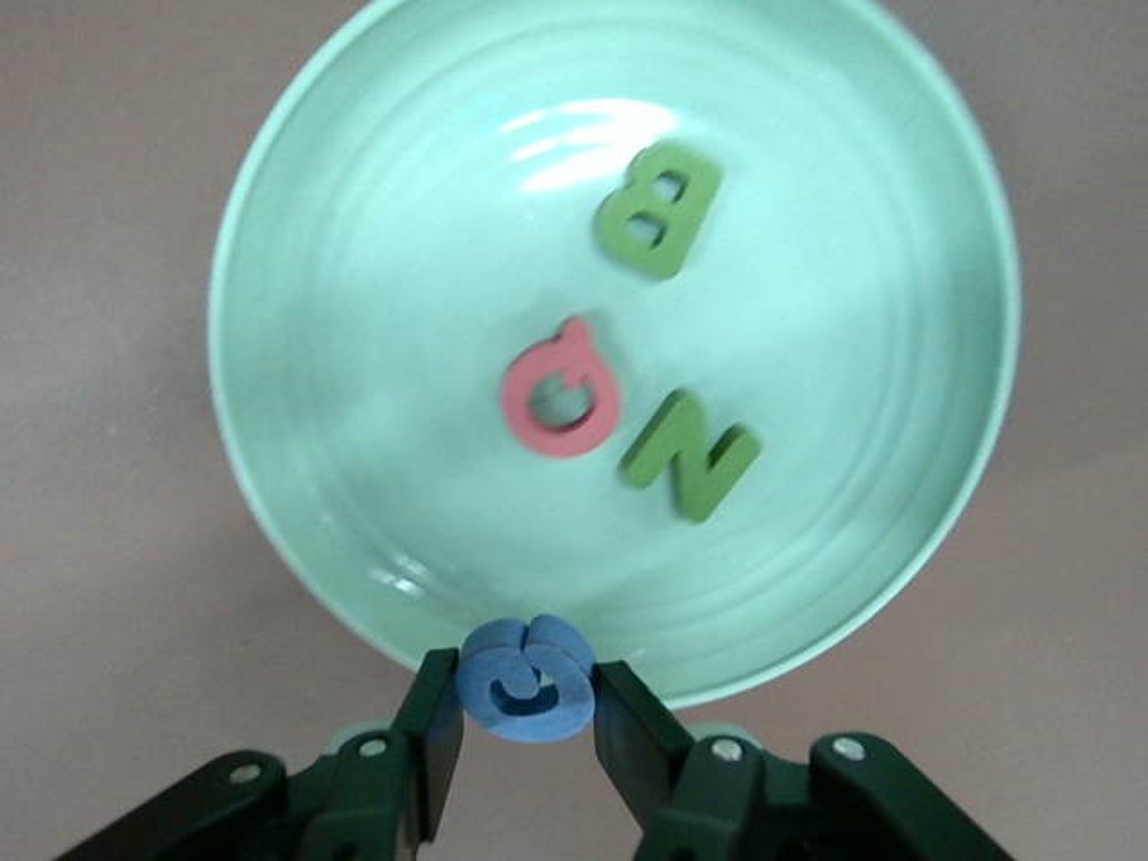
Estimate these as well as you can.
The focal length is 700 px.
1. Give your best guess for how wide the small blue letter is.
0.028 m.
